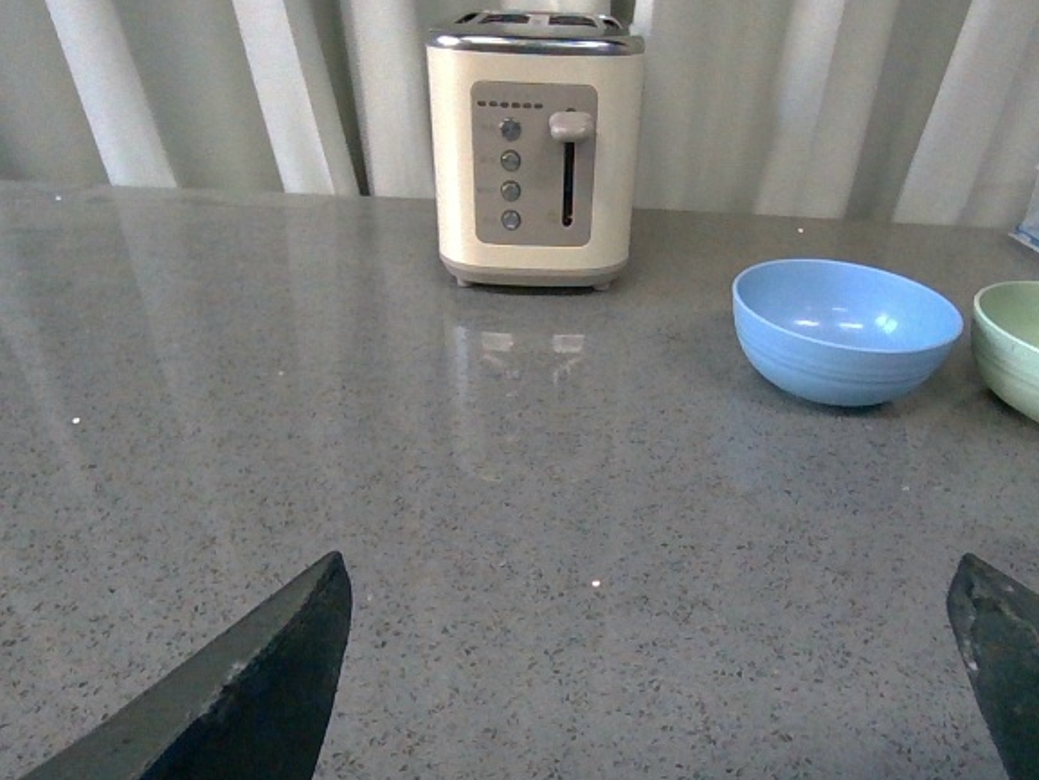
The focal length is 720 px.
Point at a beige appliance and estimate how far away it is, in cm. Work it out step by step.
Position in the image: (533, 89)
Endpoints: (435, 146), (637, 151)
Size in pixels = sqrt((637 - 435)^2 + (151 - 146)^2) = 202 px
Physical size ≈ 14.2 cm
Distance from the camera = focal length * physical size / size in pixels = 720 * 14.2 / 202 = 50.6 cm
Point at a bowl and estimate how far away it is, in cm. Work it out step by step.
Position in the image: (847, 353)
Endpoints: (735, 319), (949, 349)
Size in pixels = sqrt((949 - 735)^2 + (349 - 319)^2) = 216 px
Physical size ≈ 11.6 cm
Distance from the camera = focal length * physical size / size in pixels = 720 * 11.6 / 216 = 38.7 cm
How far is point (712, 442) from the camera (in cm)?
39.9
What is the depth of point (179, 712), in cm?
6.8
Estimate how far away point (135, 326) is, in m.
0.495
